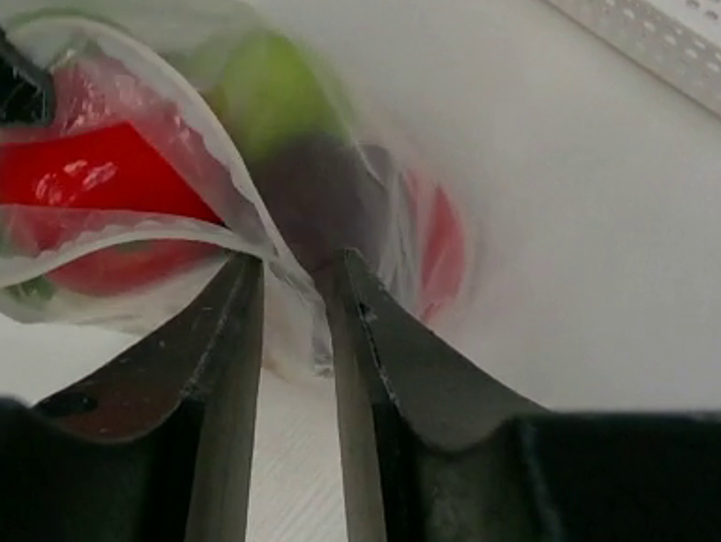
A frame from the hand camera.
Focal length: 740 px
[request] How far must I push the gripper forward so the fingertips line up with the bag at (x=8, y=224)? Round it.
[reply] 0.04 m
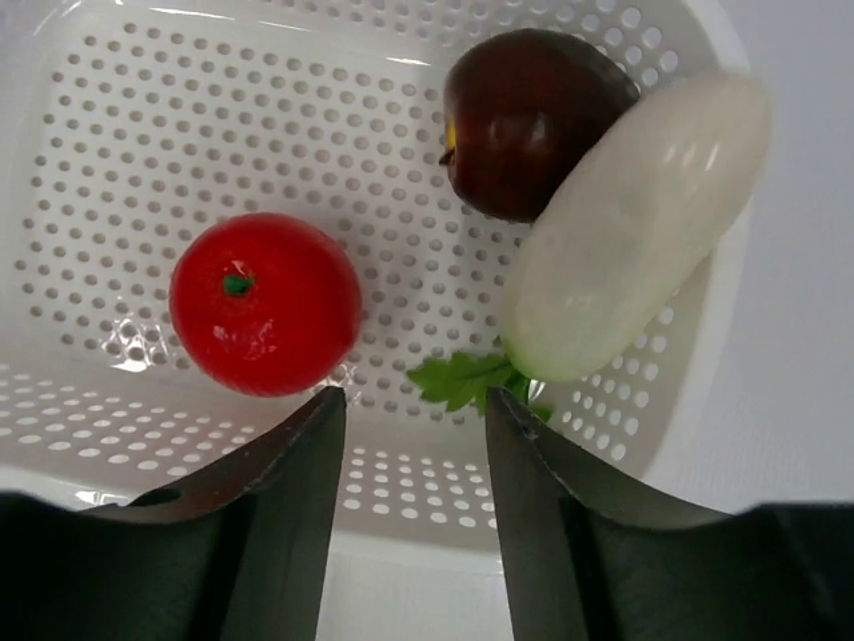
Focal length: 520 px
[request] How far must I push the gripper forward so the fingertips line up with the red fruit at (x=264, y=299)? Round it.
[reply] 0.05 m
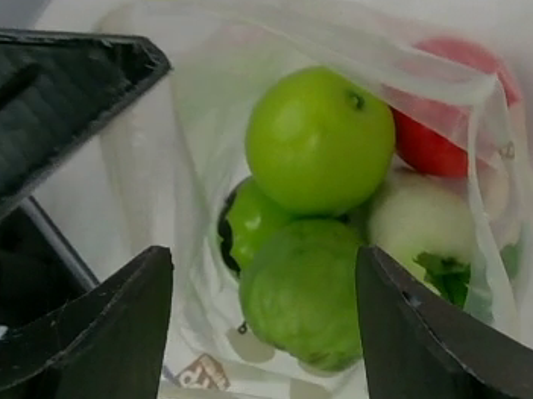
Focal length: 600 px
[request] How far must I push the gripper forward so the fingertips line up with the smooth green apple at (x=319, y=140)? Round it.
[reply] 0.12 m
